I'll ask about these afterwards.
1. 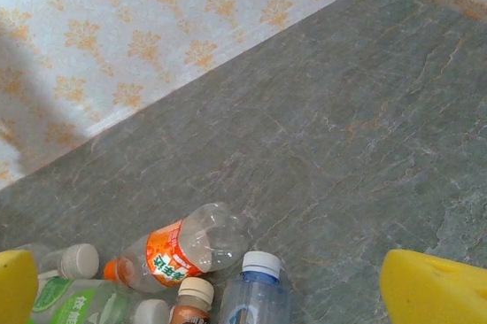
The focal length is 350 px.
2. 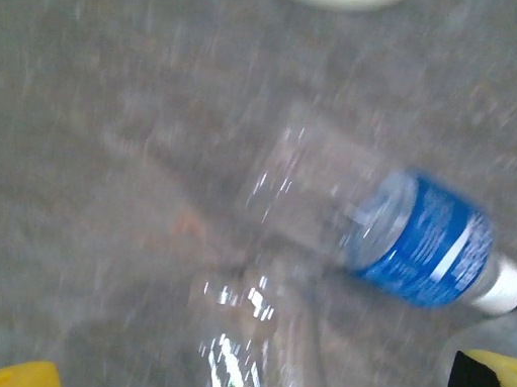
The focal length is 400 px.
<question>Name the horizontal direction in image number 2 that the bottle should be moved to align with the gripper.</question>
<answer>Left</answer>
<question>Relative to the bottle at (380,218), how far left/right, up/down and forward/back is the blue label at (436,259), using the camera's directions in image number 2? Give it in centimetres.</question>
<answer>Right: 2.0 cm / down: 1.9 cm / back: 2.1 cm</answer>
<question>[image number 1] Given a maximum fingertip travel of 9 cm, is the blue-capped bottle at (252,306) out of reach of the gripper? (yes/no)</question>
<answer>Yes</answer>
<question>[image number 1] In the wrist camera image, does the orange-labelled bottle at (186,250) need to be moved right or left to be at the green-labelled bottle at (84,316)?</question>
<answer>Left</answer>
